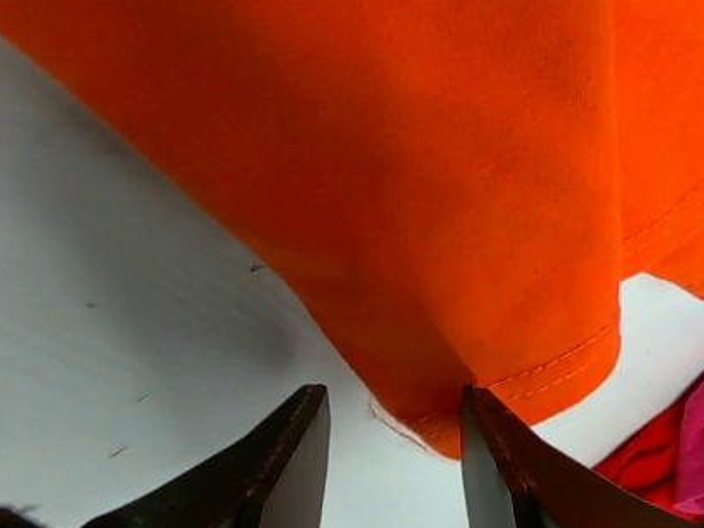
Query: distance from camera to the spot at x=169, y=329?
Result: Around 0.122 metres.
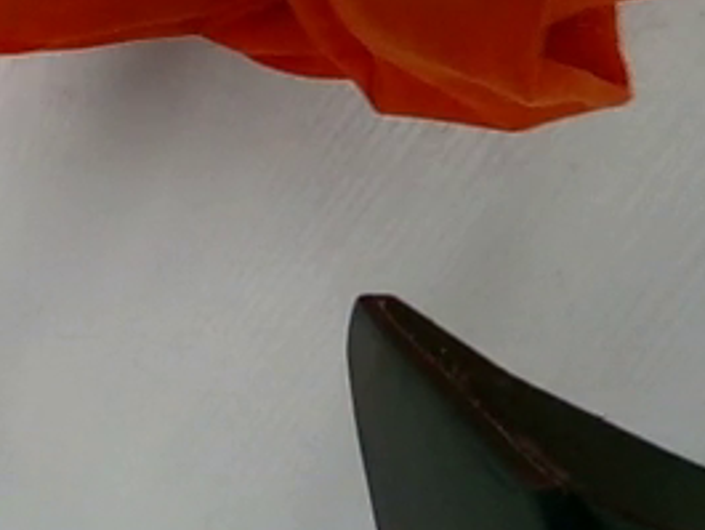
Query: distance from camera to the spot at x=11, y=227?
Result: Around 0.263 metres.
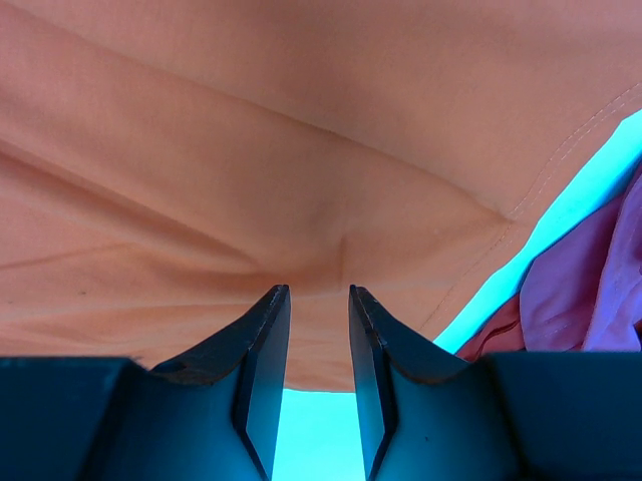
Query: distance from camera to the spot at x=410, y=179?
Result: Around 0.178 metres.
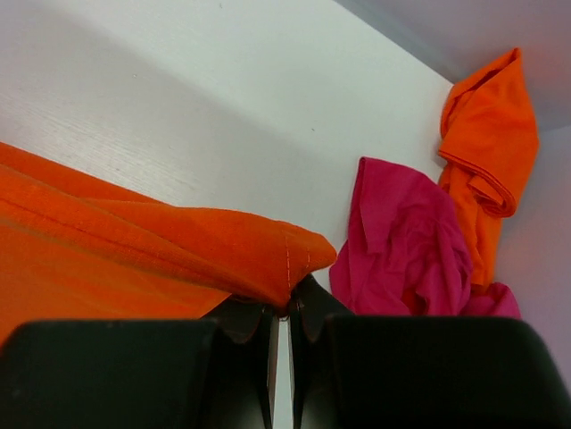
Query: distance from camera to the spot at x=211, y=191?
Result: Around 0.401 metres.
